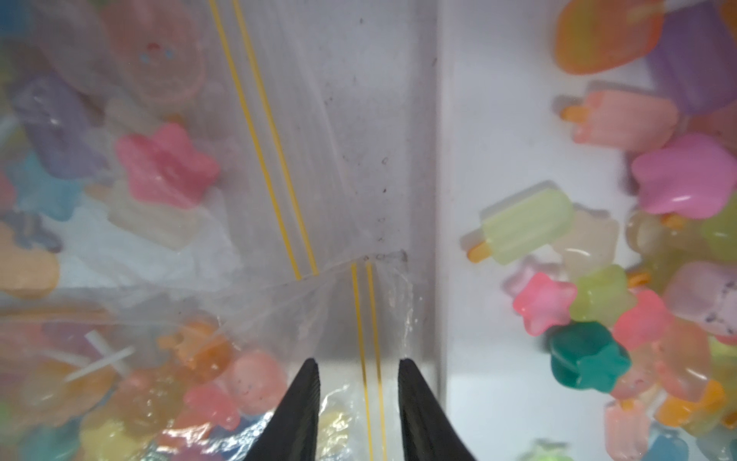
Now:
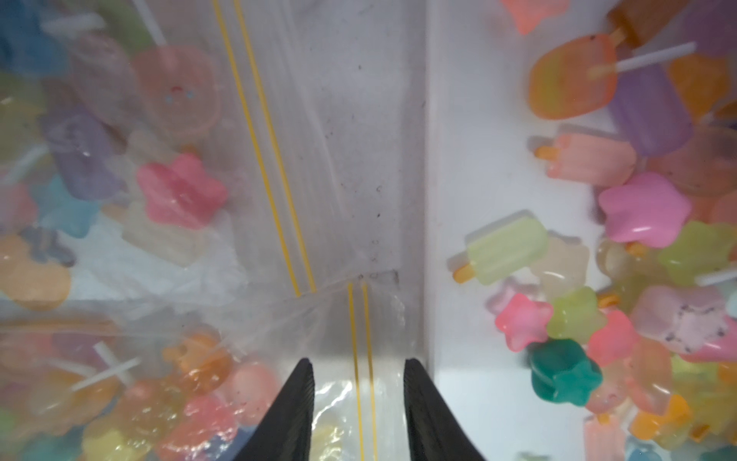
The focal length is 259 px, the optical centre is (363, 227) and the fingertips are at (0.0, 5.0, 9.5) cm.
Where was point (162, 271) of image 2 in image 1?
[153, 255]
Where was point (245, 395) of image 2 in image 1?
[247, 383]
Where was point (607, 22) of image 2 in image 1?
out of view
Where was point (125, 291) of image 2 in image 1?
[117, 277]
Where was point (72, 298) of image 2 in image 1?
[62, 286]
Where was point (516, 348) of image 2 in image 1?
[535, 332]
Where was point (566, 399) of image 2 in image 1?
[590, 385]
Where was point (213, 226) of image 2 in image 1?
[204, 205]
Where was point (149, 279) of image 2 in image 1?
[141, 264]
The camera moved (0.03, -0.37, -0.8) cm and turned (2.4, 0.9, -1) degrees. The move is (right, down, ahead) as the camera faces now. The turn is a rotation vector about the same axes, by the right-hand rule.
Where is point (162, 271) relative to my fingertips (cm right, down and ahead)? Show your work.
In image 1: (153, 255)
Lens distortion: small
Without the rotation = (153, 255) rotated by (-2.4, -0.9, 1) degrees = (144, 263)
Parallax in x = 144 − 162 = -18 px
Pixels from centre = 144 − 363 = -219 px
Depth = (focal length × move right − pixels from centre × move ahead) / parallax = (259 × 0.03 − (-219) × (-0.8)) / (-18) = (7.77 − 175.2) / (-18) = -167.43 / (-18) = 9.3 cm
Right of the camera = (x − centre x) × depth / focal length = (162 − 363) × 9.3 / 259 = -7.2 cm
Down from the camera = (y − centre y) × depth / focal length = (271 − 227) × 9.3 / 259 = 1.6 cm
From the fingertips = (right, down, depth) − fingertips = (-7.2, 1.6, 9.3) − (0.0, 5.0, 9.5) = (-7.2, -3.4, -0.2) cm
If I closed now, would that point be between the fingertips? no
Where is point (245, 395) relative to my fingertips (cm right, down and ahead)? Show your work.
In image 1: (247, 383)
Lens distortion: small
Without the rotation = (247, 383) rotated by (-2.4, -0.9, 1) degrees = (236, 397)
Parallax in x = 236 − 245 = -9 px, too small to triangulate
Estimated depth ≈ 10.4 cm
Right of the camera ≈ -4.7 cm
Down from the camera ≈ 6.3 cm
From the fingertips = (right, down, depth) − fingertips = (-4.7, 6.3, 10.4) − (0.0, 5.0, 9.5) = (-4.7, 1.3, 0.9) cm
If I closed now, would that point be between the fingertips? maybe
